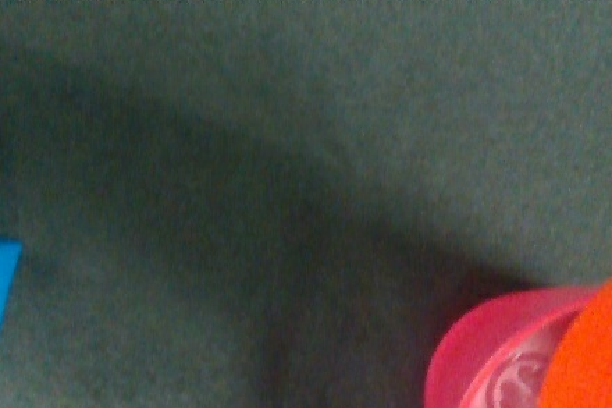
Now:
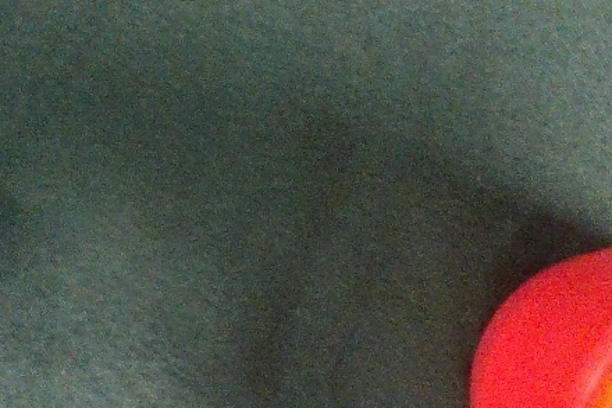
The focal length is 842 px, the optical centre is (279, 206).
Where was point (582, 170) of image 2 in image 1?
[501, 239]
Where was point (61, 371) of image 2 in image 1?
[114, 403]
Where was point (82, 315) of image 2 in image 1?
[128, 360]
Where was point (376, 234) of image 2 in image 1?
[348, 292]
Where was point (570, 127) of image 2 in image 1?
[492, 207]
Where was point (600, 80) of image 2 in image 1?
[513, 171]
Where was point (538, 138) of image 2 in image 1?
[468, 216]
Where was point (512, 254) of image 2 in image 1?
[451, 304]
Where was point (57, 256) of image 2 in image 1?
[107, 316]
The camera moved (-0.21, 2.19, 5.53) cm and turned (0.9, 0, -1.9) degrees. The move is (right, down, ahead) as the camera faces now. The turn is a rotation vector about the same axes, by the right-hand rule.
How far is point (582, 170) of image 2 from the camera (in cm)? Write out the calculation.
Same point in image 1: (501, 239)
Lens distortion: small
With the camera's turn undone = (501, 239) rotated by (-0.9, 0, 1.9) degrees = (500, 260)
Shift in y = 260 − 170 = 90 px
Pixels from centre = 260 − 206 = 54 px
Depth = (focal length × move down − pixels from centre × move ahead) ÷ shift = (842 × 2.19 − 54 × 5.53) ÷ 90 = (1843.98 − 298.62) ÷ 90 = 1545.36 ÷ 90 = 17.2 cm
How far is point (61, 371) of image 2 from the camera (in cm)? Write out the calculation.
Same point in image 1: (114, 403)
Lens distortion: small
With the camera's turn undone = (114, 403) rotated by (-0.9, 0, 1.9) degrees = (107, 411)
Shift in x = 107 − 61 = 46 px
Pixels from centre = 107 − 279 = -172 px
Depth = (focal length × move right − pixels from centre × move ahead) ÷ shift = (842 × (-0.21) − (-172) × 5.53) ÷ 46 = (-176.82 − (-951.16)) ÷ 46 = 774.34 ÷ 46 = 16.8 cm
